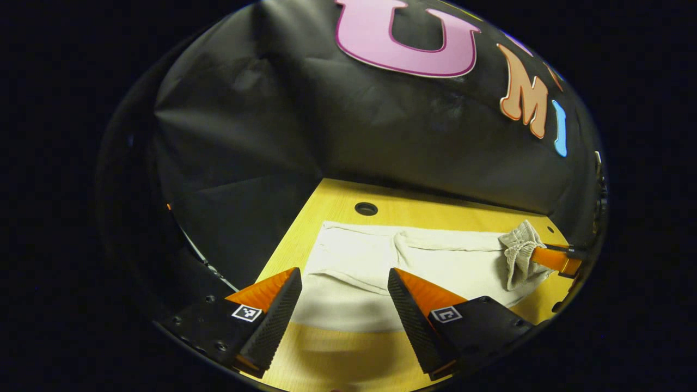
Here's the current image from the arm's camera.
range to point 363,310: 17 centimetres.
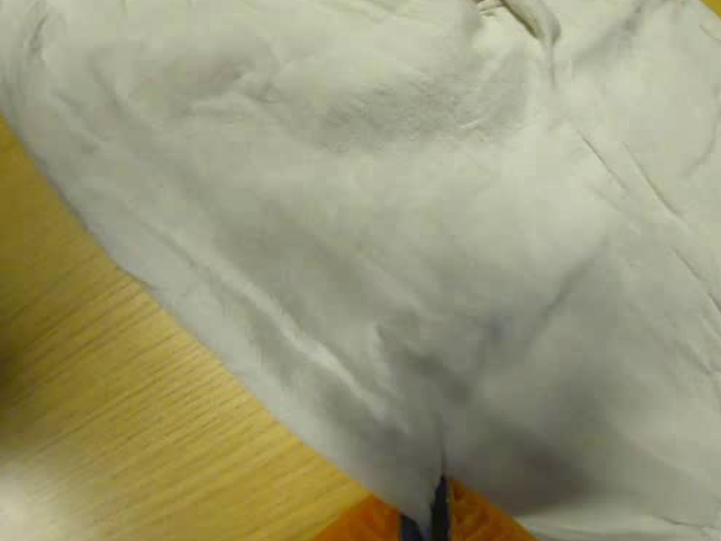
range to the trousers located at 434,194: 16 centimetres.
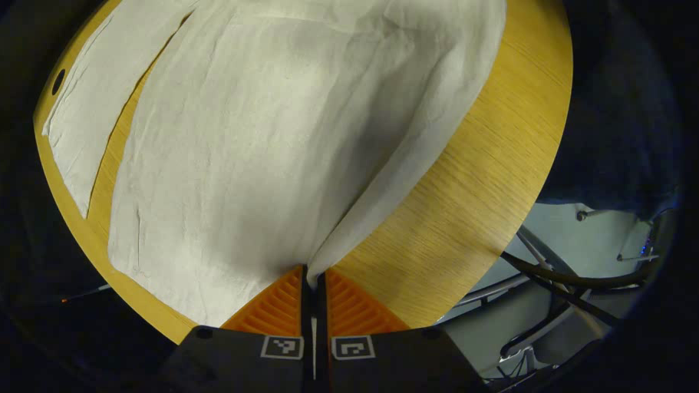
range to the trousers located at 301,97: 13 centimetres.
